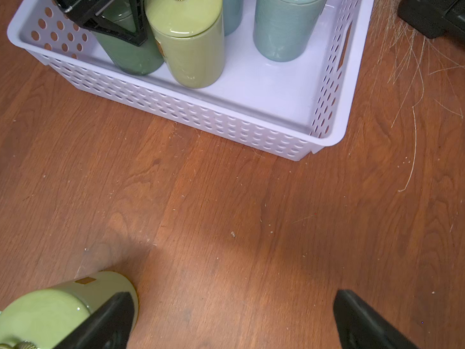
### With x set to the olive canister at 186,21's center column, would img[:, x:] contain the tea canister at 44,315's center?
no

### The arm nudges the olive canister at 186,21 directly toward the tea canister at 44,315. In which image direction does the olive canister at 186,21 move, right or left?
left

